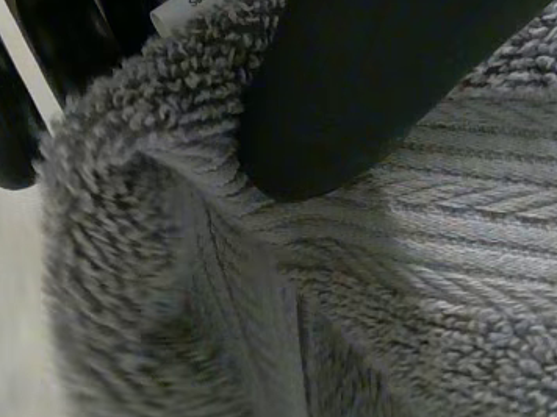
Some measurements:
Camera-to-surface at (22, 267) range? 23.2 in
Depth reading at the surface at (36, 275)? 23.4 in
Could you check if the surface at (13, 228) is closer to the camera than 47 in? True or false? true
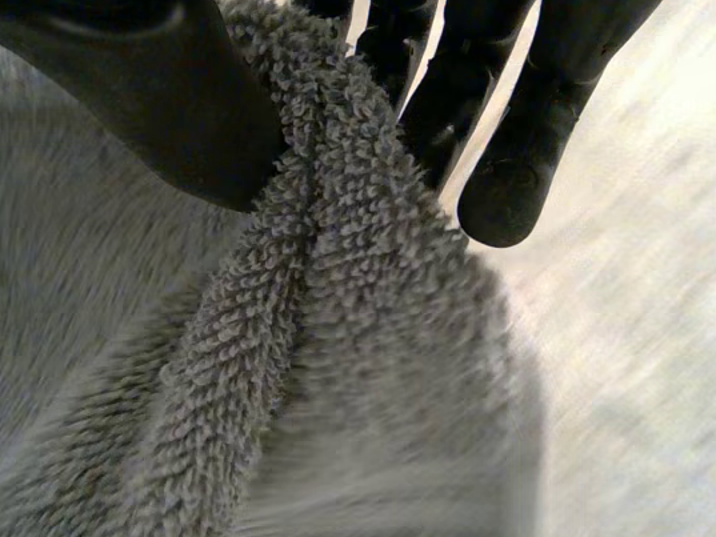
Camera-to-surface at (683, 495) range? 20.1 in
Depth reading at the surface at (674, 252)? 22.1 in
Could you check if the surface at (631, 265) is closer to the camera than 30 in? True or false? true
